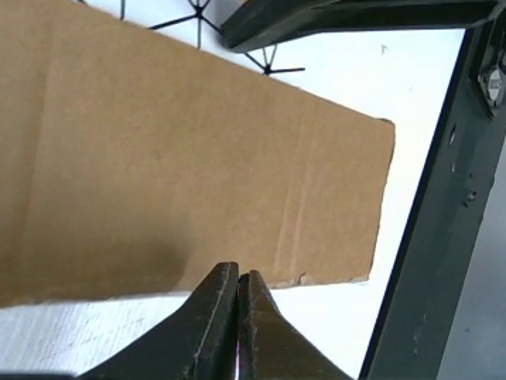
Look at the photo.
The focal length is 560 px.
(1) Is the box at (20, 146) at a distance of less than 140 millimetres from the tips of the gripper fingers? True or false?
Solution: True.
